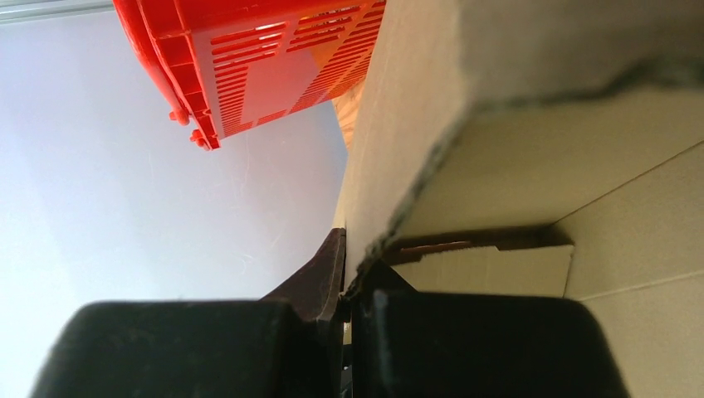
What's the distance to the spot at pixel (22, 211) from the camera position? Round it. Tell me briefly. In this image, the depth of the spot at pixel (22, 211) is roughly 23 inches.
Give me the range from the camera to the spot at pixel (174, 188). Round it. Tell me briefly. The spot at pixel (174, 188) sits 26 inches from the camera.
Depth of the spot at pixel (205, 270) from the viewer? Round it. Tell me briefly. The spot at pixel (205, 270) lies at roughly 26 inches from the camera.
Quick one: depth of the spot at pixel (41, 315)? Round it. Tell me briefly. The spot at pixel (41, 315) has a depth from the camera of 23 inches.
